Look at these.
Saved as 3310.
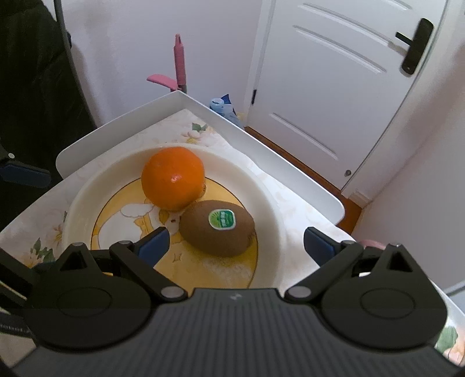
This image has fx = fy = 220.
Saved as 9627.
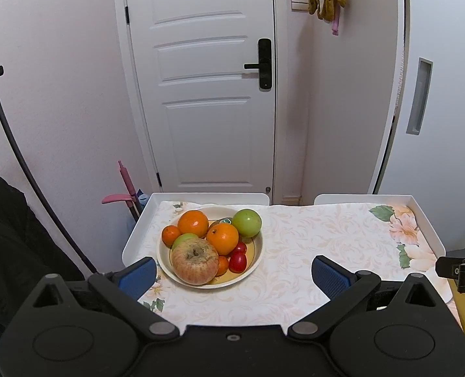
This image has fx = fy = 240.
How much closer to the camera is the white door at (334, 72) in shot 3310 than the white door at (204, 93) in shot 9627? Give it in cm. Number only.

38.8

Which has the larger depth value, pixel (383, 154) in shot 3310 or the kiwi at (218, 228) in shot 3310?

pixel (383, 154) in shot 3310

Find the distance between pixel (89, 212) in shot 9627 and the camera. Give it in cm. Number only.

92.9

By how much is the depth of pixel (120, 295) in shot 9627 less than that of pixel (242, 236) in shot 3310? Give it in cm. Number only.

9.6

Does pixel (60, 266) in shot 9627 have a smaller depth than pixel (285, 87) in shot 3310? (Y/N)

Y

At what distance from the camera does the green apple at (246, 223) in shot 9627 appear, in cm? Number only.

42.1

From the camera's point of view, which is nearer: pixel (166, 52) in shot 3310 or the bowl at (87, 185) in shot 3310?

bowl at (87, 185) in shot 3310

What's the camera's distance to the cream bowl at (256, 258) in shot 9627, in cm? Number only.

41.2

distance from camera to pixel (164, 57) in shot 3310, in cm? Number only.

69.9

